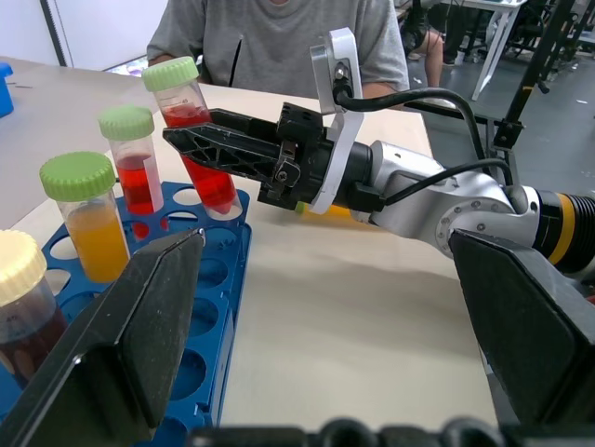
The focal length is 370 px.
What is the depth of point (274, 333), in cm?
25.2
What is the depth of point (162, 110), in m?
0.219
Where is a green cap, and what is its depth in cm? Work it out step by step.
Pixel: (127, 123)
Edge pixels: (100, 126), (152, 120)
Apparent size = √((152 − 100)² + (126 − 120)²) = 52 px
Real size ≈ 3.3 cm
Distance = focal length × real size / apparent size = 370 × 3.3 / 52 = 23.5 cm
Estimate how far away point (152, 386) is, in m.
0.068
